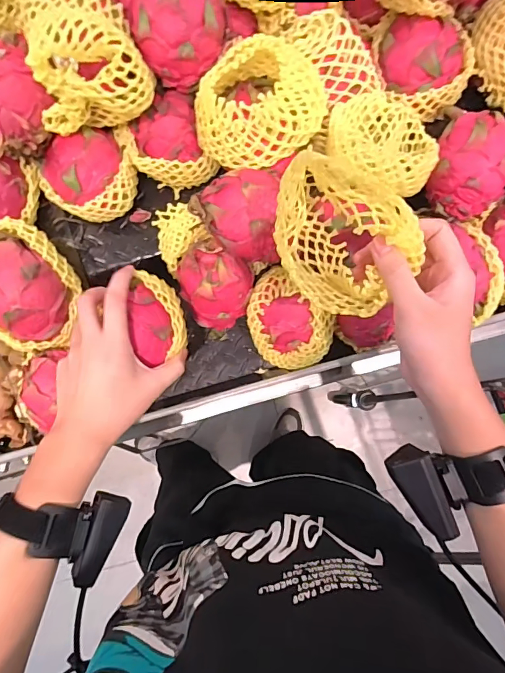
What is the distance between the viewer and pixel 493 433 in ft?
0.99

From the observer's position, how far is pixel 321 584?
0.27 metres

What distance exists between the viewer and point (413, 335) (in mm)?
304

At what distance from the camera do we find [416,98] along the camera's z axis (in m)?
0.44

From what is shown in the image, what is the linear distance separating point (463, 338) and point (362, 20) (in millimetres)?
397

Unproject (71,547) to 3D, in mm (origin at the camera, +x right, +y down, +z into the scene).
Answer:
(-144, 168, 334)

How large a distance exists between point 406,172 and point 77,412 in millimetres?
360

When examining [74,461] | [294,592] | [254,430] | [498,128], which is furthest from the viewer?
[254,430]

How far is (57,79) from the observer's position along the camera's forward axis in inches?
13.75

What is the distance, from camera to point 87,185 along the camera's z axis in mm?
434

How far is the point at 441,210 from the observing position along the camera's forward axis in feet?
1.44

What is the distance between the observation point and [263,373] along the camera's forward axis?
506 millimetres

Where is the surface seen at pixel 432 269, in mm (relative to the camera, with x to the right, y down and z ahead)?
(138, -51, 322)

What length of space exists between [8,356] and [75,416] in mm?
220

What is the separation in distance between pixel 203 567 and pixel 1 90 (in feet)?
1.44

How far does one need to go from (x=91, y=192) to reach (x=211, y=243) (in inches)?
5.29

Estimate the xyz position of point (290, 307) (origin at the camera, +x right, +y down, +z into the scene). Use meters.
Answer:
(0.040, -0.030, 0.445)

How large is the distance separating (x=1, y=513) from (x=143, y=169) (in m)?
0.34

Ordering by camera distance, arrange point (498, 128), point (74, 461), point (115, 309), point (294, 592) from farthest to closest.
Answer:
point (498, 128), point (115, 309), point (74, 461), point (294, 592)

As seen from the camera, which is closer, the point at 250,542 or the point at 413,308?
the point at 413,308

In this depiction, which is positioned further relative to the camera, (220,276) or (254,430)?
(254,430)

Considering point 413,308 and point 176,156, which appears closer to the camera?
point 413,308

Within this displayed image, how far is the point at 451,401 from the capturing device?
30.6cm
